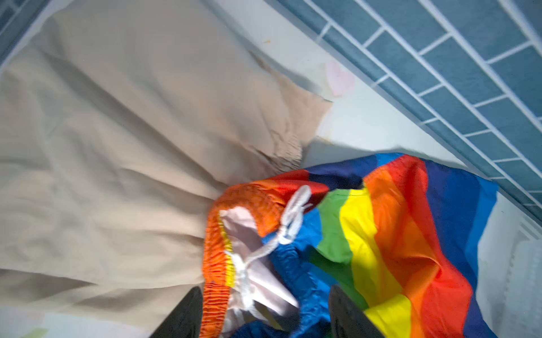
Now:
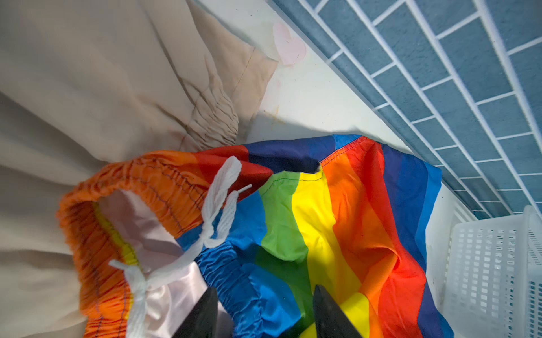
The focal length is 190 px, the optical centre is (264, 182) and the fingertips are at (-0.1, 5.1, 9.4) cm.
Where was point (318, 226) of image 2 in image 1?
[361, 234]
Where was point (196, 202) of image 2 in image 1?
[276, 214]
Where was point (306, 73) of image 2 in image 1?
[353, 102]
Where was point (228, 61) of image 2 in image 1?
[292, 102]
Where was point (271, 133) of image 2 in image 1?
[323, 155]
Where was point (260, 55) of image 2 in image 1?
[319, 99]
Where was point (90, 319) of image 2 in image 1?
[206, 282]
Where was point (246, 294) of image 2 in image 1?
[307, 285]
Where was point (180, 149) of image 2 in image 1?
[264, 174]
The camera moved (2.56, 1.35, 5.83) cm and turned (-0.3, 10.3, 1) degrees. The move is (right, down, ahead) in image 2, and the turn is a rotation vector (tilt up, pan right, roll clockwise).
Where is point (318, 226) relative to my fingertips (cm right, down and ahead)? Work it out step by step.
Match in image 1: (361, 234)
Lens distortion: small
Corrected for the turn = (361, 234) rotated by (0.3, -10.3, -1) degrees = (322, 228)
Disparity in x = 322 - 318 = 4 px, too small to triangulate
Depth by eye ≈ 22.1 cm
Right of the camera ≈ 6.2 cm
Down from the camera ≈ 4.8 cm
From the fingertips = (right, down, depth) - fingertips = (6.2, 4.8, 22.1) - (-0.1, 5.1, 9.4) = (6.3, -0.3, 12.7) cm
Between the fingers? no
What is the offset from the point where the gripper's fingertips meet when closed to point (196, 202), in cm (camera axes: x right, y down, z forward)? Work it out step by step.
Match in image 1: (276, 214)
Lens distortion: small
Corrected for the turn = (276, 214) rotated by (0.3, -10.3, -1) degrees = (242, 213)
Disparity in x = 242 - 196 = 46 px
Pixels from centre = 242 - 264 = -22 px
Depth = (focal length · move right - pixels from centre · move ahead) / disparity = (190 · 2.56 - (-22) · 5.83) / 46 = (486.4 - (-128.26)) / 46 = 614.66 / 46 = 13.4 cm
Right of the camera = (x - centre x) · depth / focal length = (196 - 264) · 13.4 / 190 = -4.8 cm
Down from the camera = (y - centre y) · depth / focal length = (202 - 182) · 13.4 / 190 = 1.4 cm
From the fingertips = (right, down, depth) - fingertips = (-4.8, 1.4, 13.4) - (-0.1, 5.1, 9.4) = (-4.7, -3.7, 4.0) cm
Between the fingers? no
